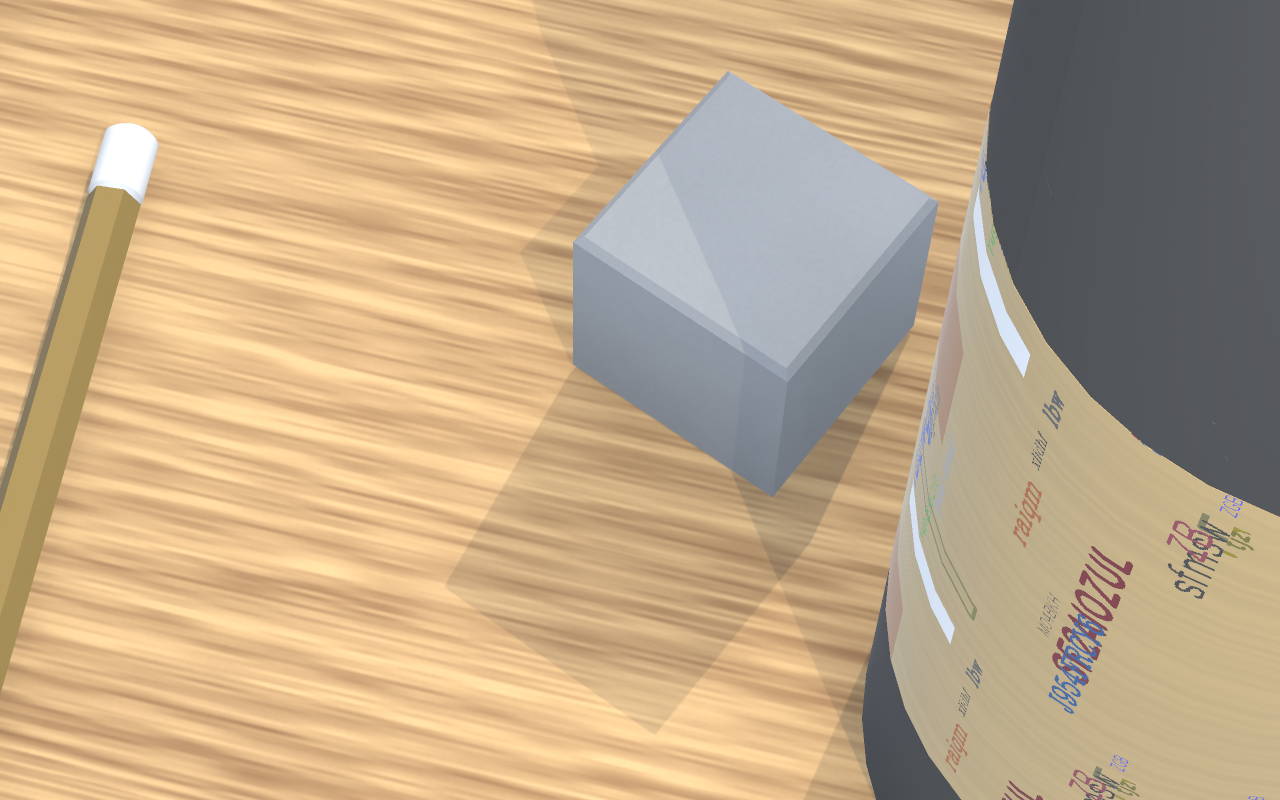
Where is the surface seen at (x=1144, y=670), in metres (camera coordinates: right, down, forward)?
(0.058, 0.031, 0.341)

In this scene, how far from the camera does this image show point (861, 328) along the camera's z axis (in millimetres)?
459

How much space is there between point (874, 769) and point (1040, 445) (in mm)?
133

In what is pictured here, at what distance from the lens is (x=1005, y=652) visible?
0.36 metres

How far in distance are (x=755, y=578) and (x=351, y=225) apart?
9.3cm

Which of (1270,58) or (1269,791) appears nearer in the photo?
(1270,58)

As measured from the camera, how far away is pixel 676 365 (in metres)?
0.46

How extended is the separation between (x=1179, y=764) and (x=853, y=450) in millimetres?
130

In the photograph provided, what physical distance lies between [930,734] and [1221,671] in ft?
0.26

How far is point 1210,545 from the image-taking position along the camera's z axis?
0.31 m

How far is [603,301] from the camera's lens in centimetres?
45.9

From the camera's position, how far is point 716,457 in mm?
475

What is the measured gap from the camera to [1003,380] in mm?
326

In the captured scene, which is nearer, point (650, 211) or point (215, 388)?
point (650, 211)

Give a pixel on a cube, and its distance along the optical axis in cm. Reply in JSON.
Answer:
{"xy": [749, 281], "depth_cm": 44.6}

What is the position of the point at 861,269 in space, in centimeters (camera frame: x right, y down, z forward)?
(3.4, -2.0, 44.8)

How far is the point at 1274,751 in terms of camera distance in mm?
348

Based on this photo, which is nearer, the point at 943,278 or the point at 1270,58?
the point at 1270,58
